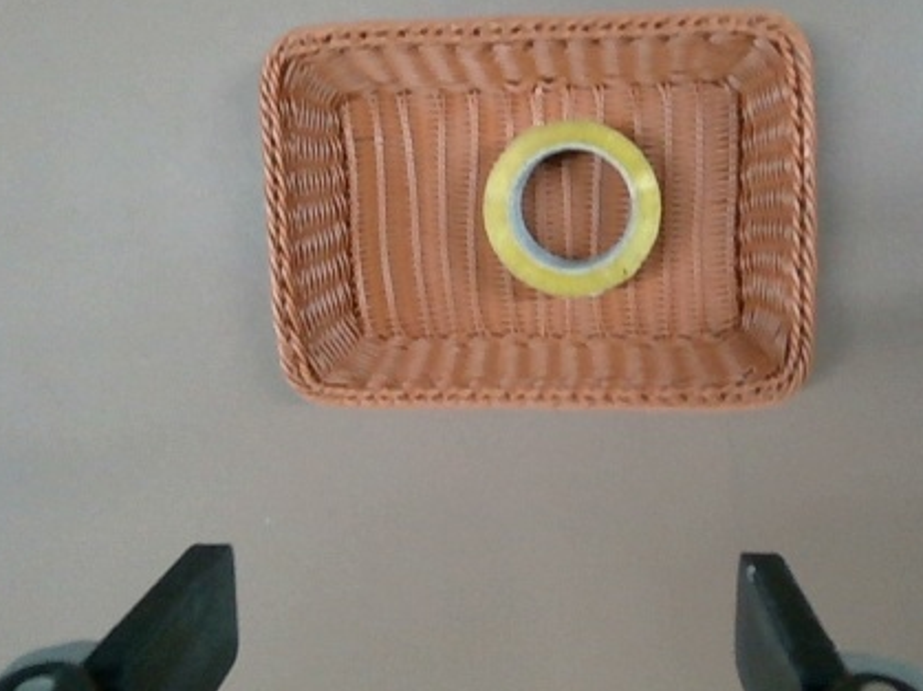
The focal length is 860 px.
**How long does the brown basket measure from end to end?**
34.7 cm

**Judging by the image, how wide do you think the brown basket is?**
24.4 cm

**What's the distance from my viewpoint to the brown basket?**
59.8 cm

